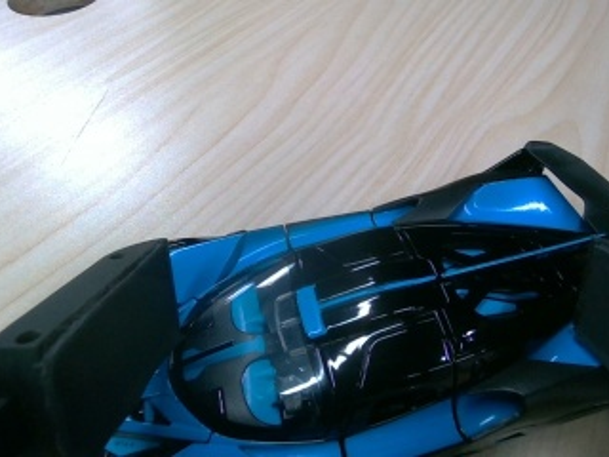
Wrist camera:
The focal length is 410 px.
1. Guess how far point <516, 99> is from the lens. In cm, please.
17.9 centimetres
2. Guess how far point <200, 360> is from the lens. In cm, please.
8.7 centimetres
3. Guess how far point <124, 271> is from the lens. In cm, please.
7.4 centimetres
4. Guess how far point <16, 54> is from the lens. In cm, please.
20.6 centimetres
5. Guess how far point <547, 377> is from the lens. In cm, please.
8.3 centimetres
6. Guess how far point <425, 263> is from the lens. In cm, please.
9.4 centimetres
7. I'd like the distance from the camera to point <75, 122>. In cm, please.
17.7 centimetres
